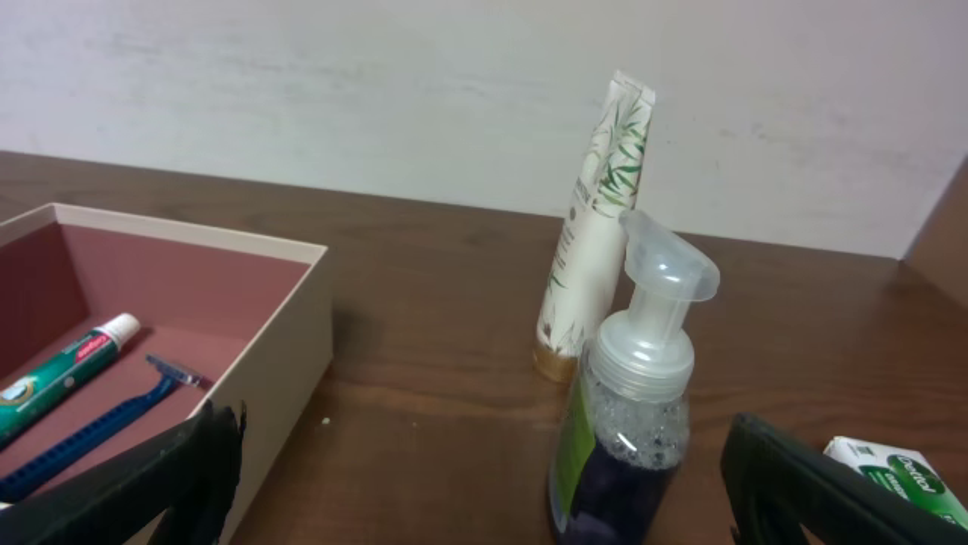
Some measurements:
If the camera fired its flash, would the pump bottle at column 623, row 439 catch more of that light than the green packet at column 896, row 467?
Yes
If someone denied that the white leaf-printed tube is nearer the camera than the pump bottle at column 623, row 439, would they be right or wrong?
Right
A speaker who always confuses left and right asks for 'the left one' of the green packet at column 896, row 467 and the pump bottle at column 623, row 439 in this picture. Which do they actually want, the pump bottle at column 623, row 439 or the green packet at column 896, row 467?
The green packet
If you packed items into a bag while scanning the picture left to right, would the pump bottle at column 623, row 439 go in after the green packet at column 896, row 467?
No
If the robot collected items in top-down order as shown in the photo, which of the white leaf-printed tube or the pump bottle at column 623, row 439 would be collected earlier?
The white leaf-printed tube
